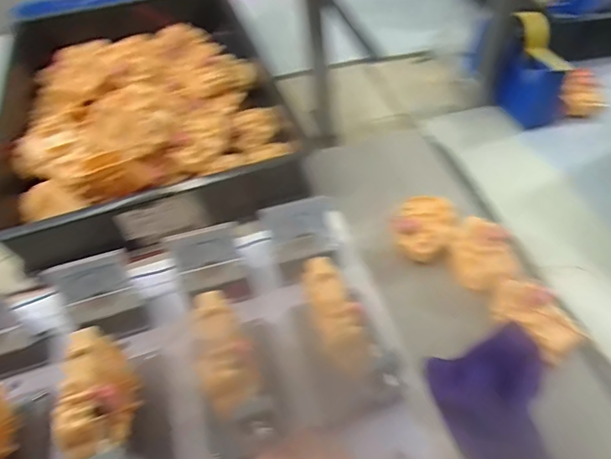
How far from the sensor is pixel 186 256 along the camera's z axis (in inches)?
16.15

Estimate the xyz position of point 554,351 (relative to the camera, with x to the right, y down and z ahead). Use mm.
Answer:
(248, 122, 395)

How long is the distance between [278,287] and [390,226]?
0.174m

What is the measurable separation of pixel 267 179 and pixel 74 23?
1.852 ft

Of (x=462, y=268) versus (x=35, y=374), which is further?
(x=462, y=268)

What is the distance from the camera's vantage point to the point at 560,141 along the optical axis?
693 millimetres

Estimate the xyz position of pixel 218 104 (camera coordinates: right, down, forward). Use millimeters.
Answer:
(-141, -206, 741)

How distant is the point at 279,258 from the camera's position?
425 millimetres

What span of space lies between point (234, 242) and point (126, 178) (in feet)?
0.815

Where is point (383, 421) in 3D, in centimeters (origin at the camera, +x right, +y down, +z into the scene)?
(6.5, 15.9, 33.6)

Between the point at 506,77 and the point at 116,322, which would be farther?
the point at 506,77

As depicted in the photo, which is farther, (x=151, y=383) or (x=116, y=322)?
(x=116, y=322)

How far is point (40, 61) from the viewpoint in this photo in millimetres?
906

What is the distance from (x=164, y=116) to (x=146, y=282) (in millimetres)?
288

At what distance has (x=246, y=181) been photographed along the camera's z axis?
561 mm

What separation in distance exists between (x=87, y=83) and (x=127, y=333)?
0.532m

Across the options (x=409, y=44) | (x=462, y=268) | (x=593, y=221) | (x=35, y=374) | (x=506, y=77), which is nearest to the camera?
(x=35, y=374)

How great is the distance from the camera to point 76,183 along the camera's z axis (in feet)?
1.851

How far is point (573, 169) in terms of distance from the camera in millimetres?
686

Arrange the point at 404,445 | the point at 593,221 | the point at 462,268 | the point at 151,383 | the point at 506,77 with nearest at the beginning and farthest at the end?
1. the point at 404,445
2. the point at 151,383
3. the point at 462,268
4. the point at 593,221
5. the point at 506,77

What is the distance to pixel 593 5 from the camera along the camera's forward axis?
2.526ft

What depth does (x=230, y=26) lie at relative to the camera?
2.920 feet

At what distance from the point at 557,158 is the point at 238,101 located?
0.542 meters
